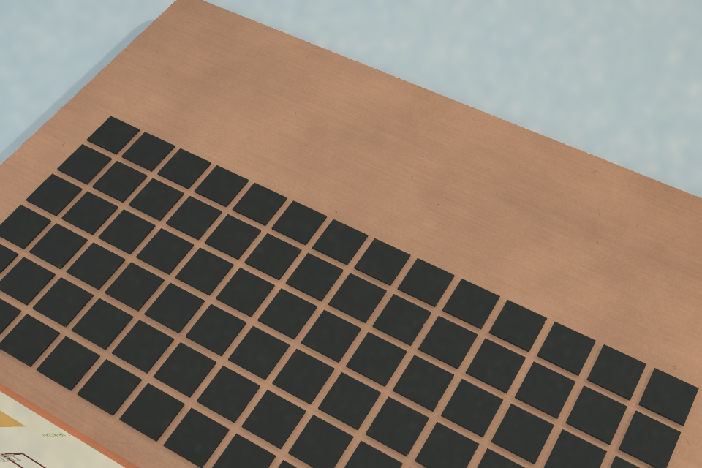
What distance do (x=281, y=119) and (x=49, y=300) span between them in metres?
0.125

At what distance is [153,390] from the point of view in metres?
0.324

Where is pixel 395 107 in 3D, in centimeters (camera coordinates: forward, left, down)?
(40.6, -2.0, -5.6)

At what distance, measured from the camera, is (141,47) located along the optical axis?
1.415ft

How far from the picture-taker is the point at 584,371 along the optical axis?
327mm

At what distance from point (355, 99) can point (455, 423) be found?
0.159 metres

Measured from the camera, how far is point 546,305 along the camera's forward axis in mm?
344

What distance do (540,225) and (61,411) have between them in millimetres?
193

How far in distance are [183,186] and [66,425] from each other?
0.110m

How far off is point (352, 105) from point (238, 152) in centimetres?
5.6

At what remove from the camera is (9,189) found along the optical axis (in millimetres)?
381

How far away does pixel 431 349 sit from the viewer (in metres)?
0.332

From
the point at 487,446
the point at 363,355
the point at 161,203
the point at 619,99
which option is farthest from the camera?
the point at 619,99

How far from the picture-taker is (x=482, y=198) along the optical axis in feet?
1.228

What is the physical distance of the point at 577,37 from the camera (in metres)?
0.448

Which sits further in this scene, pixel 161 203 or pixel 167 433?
pixel 161 203

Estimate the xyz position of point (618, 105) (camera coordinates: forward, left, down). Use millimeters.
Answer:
(421, -122, -59)

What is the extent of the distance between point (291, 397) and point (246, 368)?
0.065 ft

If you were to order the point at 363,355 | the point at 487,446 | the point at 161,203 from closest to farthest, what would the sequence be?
the point at 487,446, the point at 363,355, the point at 161,203

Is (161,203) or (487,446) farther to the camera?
(161,203)

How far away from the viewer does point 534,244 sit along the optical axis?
1.182 ft

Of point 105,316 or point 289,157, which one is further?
point 289,157

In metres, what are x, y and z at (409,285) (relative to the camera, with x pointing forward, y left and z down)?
(0.349, -0.022, 0.019)
